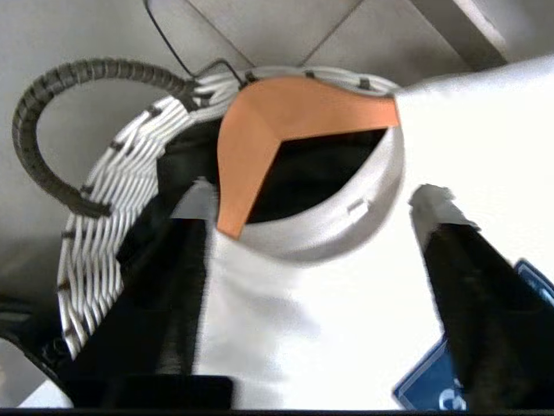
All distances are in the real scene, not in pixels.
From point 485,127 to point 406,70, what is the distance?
36.5 centimetres

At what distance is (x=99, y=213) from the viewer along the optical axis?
30.5cm

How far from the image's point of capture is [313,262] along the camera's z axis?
0.27 m

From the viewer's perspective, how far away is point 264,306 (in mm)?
270

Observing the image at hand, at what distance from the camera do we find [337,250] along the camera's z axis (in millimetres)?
268

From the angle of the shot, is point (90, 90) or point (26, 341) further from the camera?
point (90, 90)

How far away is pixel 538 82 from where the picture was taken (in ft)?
0.73

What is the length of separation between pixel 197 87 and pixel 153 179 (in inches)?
3.92

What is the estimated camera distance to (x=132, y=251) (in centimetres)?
33.7

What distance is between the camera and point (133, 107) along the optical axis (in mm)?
580

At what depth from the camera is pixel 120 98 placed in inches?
22.73

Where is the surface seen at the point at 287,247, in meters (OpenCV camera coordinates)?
(0.008, 0.029, 0.283)

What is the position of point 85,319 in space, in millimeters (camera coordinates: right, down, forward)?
(-161, 94, 320)

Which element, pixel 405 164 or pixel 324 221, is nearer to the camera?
pixel 405 164

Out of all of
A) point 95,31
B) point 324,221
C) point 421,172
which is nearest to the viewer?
point 421,172

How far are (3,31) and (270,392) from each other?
62.5 centimetres

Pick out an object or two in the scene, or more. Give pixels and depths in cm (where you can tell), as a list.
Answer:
- orange wooden hanger (265, 132)
- laundry basket (97, 242): 31.9 cm
- white T-shirt (493, 167): 24.6 cm

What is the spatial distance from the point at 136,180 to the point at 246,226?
0.10 m
